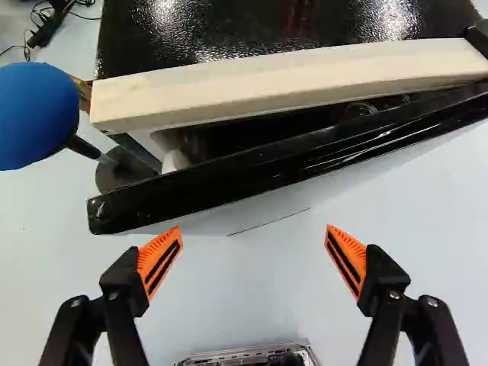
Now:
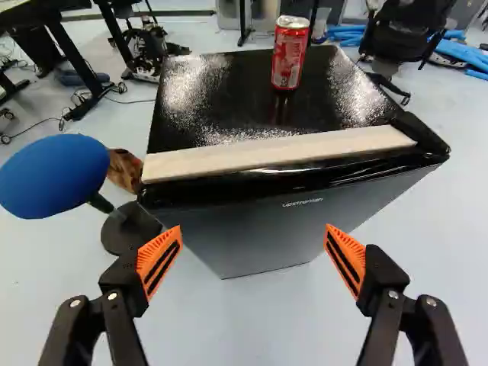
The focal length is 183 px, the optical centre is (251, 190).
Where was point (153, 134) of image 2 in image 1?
[105, 47]
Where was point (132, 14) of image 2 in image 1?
out of view
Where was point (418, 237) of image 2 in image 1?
[425, 185]
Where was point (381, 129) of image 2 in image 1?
[450, 44]
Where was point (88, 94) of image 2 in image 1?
[49, 10]
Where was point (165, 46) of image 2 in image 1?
out of view
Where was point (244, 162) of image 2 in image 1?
[244, 93]
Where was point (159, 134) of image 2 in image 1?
[116, 47]
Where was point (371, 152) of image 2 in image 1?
[434, 81]
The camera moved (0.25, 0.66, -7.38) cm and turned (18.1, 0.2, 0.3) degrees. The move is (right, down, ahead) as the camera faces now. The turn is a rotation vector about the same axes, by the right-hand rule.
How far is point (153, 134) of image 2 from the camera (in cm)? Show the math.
Same point in image 1: (105, 47)
Lens distortion: too large to triangulate
Depth by eye ≈ 30.3 cm
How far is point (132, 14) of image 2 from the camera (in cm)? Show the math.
Same point in image 1: out of view, so can't triangulate
Depth by eye ≈ 209.0 cm
